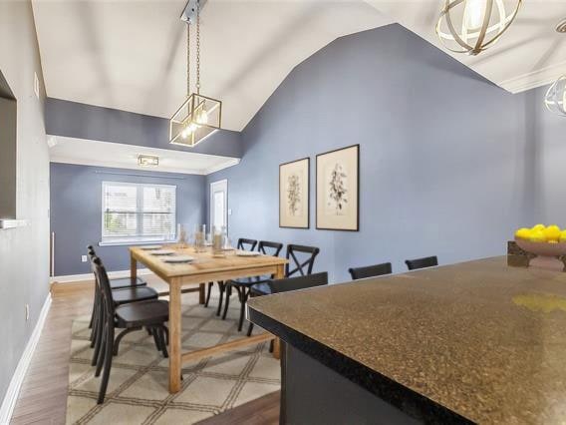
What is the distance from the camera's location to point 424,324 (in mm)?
679

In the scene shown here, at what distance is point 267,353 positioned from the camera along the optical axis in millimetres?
2414

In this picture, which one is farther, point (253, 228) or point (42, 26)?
point (253, 228)

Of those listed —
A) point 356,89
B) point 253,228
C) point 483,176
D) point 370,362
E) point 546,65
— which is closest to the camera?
point 370,362

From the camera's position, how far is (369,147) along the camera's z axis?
3101 mm

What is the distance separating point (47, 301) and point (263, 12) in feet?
13.5

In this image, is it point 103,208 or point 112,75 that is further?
point 103,208

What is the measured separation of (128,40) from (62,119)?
4.80 feet

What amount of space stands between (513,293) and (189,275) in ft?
5.62

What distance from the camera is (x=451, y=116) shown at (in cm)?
246

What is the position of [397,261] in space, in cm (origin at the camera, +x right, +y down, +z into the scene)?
(108, 47, 285)

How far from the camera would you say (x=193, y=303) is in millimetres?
3705

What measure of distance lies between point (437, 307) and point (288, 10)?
3175 millimetres

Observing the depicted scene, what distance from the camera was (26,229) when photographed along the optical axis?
2.22 metres

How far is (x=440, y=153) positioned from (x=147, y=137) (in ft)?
12.6

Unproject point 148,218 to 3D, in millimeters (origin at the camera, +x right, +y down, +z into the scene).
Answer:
(-2719, 132, 5985)

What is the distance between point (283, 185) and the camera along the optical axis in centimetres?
431

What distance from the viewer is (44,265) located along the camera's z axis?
11.0ft

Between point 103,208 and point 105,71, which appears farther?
point 103,208

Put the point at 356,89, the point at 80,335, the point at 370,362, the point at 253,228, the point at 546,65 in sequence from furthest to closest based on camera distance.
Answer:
the point at 253,228
the point at 356,89
the point at 80,335
the point at 546,65
the point at 370,362

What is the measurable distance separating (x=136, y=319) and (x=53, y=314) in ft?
7.52

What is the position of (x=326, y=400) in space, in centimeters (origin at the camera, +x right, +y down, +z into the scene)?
(11, 48, 76)

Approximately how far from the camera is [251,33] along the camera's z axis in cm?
328
